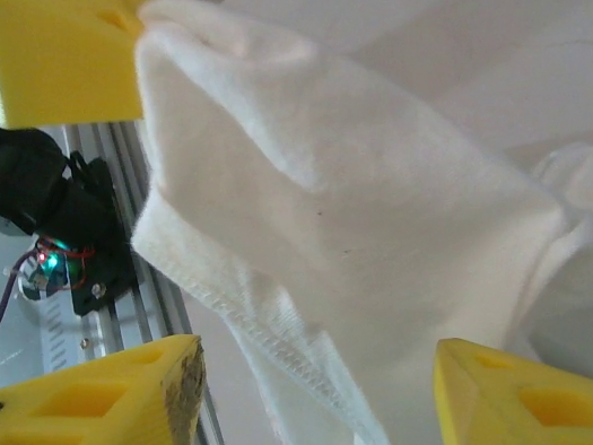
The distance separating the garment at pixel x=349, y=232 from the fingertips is 1.1 inches.
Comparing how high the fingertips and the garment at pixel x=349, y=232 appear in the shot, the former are lower.
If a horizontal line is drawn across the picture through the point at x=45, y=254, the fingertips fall below it.
